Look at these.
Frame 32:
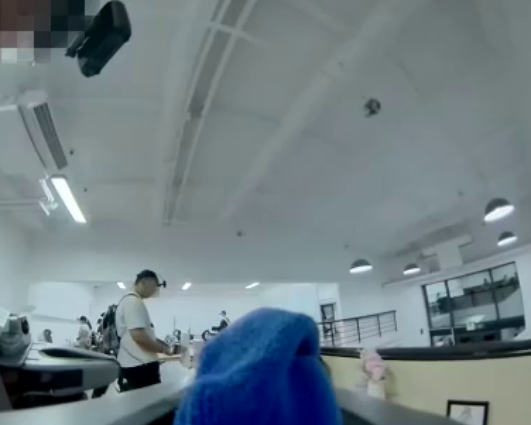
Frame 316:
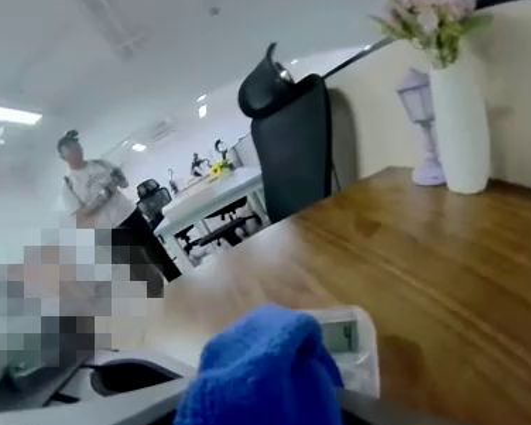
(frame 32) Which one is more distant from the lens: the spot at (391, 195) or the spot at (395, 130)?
The spot at (391, 195).
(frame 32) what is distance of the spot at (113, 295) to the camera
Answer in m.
3.72 metres.
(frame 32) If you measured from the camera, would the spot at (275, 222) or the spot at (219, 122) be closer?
The spot at (219, 122).
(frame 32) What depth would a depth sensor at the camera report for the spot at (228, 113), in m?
2.58 metres.
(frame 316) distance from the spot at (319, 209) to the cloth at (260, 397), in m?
0.40 metres.
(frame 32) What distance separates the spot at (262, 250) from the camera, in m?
4.66 metres.
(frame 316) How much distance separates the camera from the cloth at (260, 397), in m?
0.05 metres.
